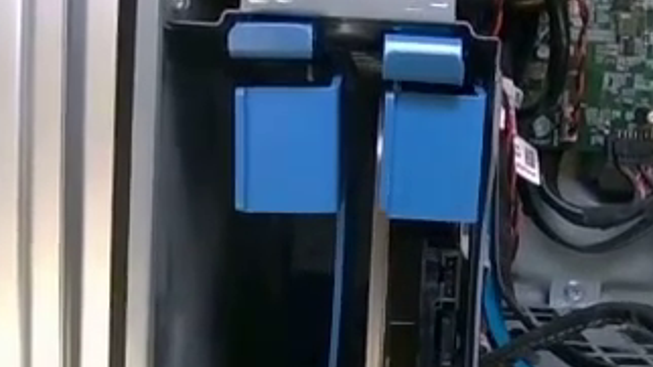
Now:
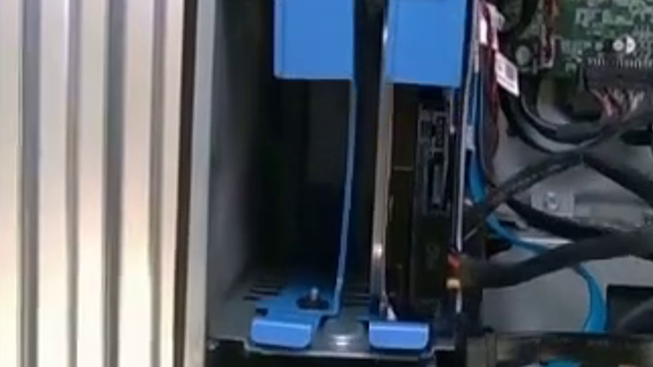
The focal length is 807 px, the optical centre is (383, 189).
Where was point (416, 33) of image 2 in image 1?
[420, 153]
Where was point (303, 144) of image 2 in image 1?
[288, 228]
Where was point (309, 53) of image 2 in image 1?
[280, 180]
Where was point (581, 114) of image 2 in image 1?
[608, 191]
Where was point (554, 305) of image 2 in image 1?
out of view
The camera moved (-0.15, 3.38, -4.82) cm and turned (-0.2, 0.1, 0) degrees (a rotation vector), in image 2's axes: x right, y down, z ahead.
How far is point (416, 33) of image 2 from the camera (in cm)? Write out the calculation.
In image 1: (420, 153)
Lens distortion: small
Corrected for the turn = (420, 153) rotated by (0.2, -0.1, 0) degrees = (419, 150)
Disparity in y = 150 − 33 = 117 px
Pixels from centre = 150 − 189 = -39 px
Depth = (focal length × move down − pixels from centre × move ahead) ÷ disparity = (807 × 3.38 − (-39) × (-4.82)) ÷ 117 = (2727.66 − 187.98) ÷ 117 = 2539.68 ÷ 117 = 21.7 cm
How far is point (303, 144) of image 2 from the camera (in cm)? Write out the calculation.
In image 1: (288, 228)
Lens distortion: small
Corrected for the turn = (288, 228) rotated by (0.2, -0.1, 0) degrees = (287, 225)
Disparity in y = 225 − 144 = 81 px
Pixels from centre = 225 − 189 = 36 px
Depth = (focal length × move down − pixels from centre × move ahead) ÷ disparity = (807 × 3.38 − 36 × (-4.82)) ÷ 81 = (2727.66 − (-173.52)) ÷ 81 = 2901.18 ÷ 81 = 35.8 cm
